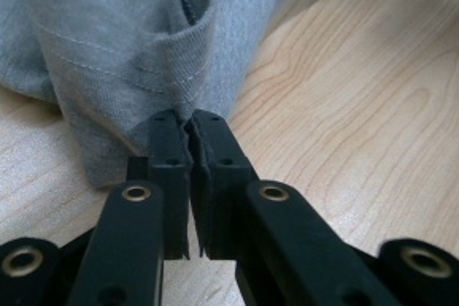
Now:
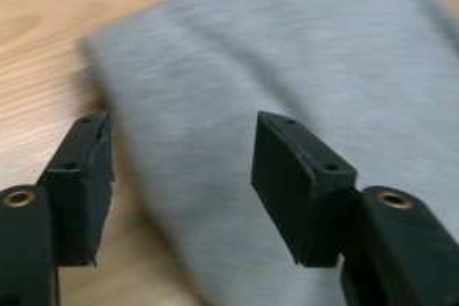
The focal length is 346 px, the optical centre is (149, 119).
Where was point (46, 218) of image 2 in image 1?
on the gripper
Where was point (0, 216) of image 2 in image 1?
on the gripper
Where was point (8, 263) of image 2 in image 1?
on the gripper
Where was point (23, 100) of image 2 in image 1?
out of view
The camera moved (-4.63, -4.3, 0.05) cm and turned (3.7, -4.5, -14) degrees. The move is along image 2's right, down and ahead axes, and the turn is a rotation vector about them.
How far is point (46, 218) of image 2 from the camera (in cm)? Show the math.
Same point in image 1: it moves with the camera, so can't triangulate
Depth: about 6.2 cm
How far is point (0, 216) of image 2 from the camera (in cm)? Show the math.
Same point in image 1: it moves with the camera, so can't triangulate
Depth: about 6.2 cm
